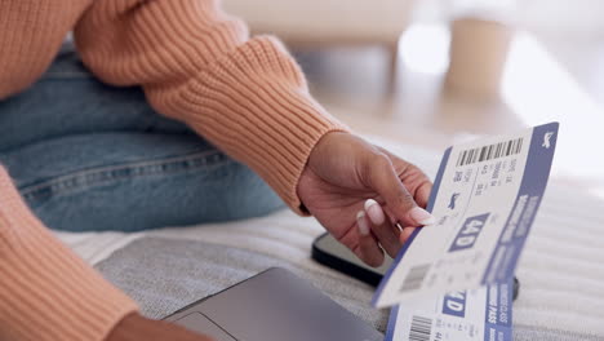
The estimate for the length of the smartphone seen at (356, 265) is 14.0 cm.
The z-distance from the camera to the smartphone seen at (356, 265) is 65.5 cm.
